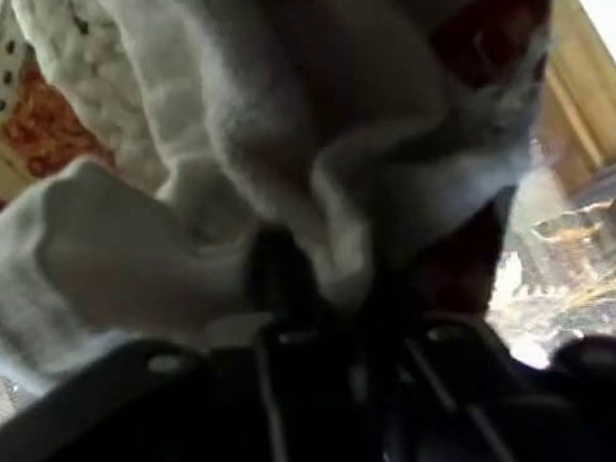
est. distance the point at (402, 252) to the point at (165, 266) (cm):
3.8
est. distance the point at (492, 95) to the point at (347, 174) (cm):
2.6
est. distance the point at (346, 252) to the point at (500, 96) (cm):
3.4
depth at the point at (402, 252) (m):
0.154
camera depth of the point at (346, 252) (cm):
14.8
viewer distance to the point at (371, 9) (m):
0.145
